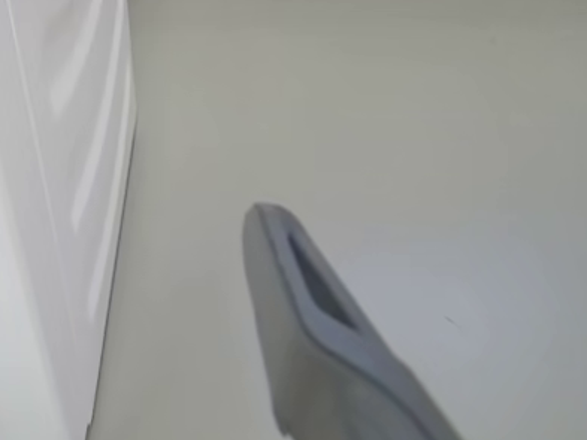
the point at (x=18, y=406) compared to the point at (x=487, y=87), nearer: The point at (x=18, y=406)
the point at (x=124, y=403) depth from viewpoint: 0.527 meters
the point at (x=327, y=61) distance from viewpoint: 0.843 meters
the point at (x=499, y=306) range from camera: 0.623 meters
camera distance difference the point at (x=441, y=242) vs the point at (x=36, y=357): 0.293 meters
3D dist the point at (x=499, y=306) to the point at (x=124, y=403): 0.288 meters
